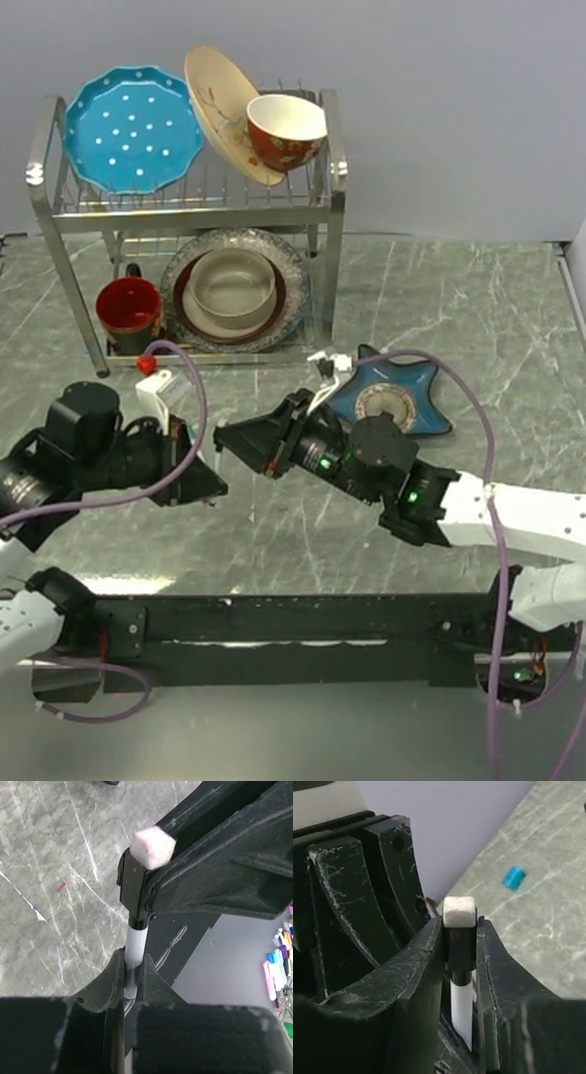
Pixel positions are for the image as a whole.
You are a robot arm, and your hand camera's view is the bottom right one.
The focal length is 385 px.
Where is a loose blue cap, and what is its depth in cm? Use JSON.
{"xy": [515, 878], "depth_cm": 55.3}
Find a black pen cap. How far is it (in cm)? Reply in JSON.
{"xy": [461, 943], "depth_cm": 13.9}
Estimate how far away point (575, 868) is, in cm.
48.9
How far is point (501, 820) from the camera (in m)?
0.702
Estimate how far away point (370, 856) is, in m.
0.178
